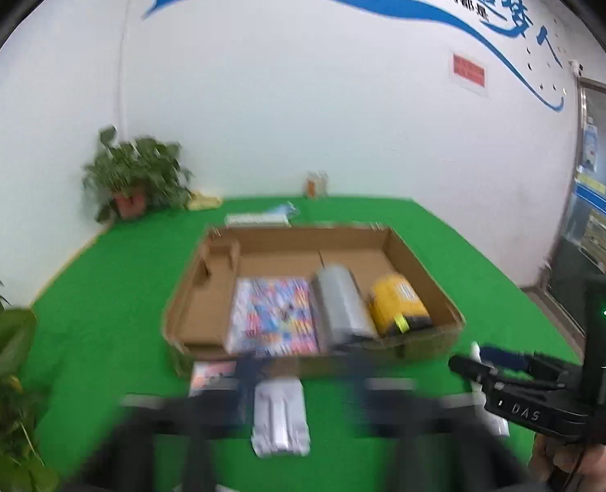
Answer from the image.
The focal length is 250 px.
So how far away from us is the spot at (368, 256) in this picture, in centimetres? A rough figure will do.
The image puts the spot at (368, 256) at a depth of 61 centimetres.
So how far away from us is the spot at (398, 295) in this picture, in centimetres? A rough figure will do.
The image puts the spot at (398, 295) at a depth of 35 centimetres.
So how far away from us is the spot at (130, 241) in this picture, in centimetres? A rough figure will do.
The image puts the spot at (130, 241) at a depth of 73 centimetres.
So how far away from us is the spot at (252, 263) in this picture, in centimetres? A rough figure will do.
The image puts the spot at (252, 263) at a depth of 58 centimetres.
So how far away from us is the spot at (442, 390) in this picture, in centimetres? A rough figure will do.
The image puts the spot at (442, 390) at a depth of 29 centimetres.
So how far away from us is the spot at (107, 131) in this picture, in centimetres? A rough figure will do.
The image puts the spot at (107, 131) at a depth of 73 centimetres.
